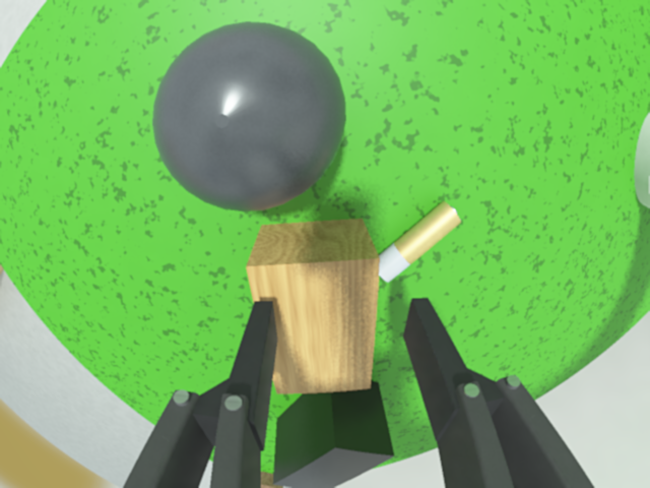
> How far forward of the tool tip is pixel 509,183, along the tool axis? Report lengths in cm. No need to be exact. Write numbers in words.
five centimetres
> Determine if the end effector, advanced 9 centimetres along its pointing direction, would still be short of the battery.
nope
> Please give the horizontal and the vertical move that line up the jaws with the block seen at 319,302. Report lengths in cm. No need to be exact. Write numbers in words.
one centimetre to the left; zero centimetres up
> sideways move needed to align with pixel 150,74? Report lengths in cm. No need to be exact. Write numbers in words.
nine centimetres to the left
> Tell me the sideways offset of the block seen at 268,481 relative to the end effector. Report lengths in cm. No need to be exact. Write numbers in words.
eight centimetres to the left
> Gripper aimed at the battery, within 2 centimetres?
nope
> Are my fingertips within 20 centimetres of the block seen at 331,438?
yep
